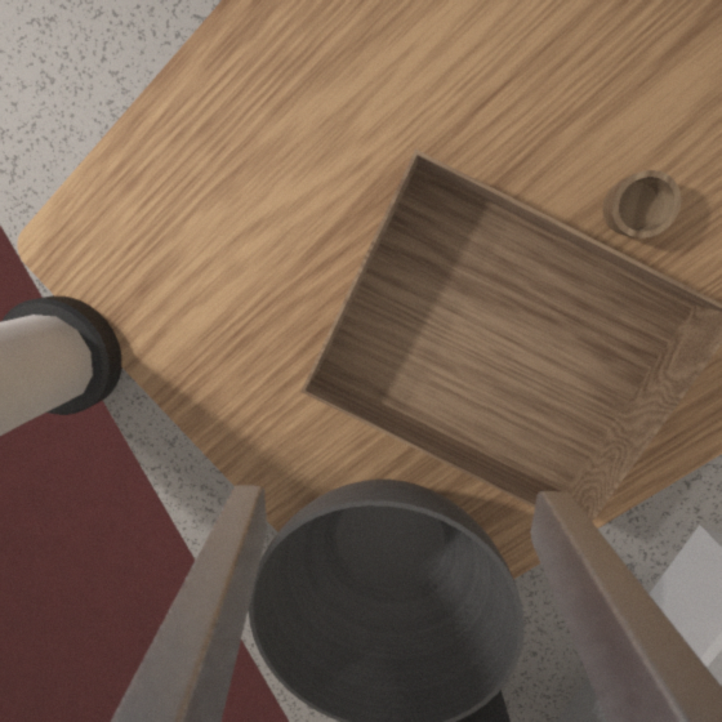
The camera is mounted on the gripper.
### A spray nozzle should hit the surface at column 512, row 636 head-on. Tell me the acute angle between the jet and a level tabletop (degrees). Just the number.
8

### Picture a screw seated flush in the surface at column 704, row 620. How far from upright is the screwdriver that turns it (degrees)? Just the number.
90

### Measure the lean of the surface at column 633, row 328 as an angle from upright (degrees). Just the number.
90

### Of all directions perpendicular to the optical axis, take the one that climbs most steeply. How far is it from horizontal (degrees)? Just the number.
16

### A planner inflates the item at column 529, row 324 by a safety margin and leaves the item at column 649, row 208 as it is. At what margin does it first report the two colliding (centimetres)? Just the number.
1.4

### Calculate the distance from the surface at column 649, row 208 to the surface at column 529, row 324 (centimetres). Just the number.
10.1

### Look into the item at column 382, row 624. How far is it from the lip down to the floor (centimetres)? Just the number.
8.7

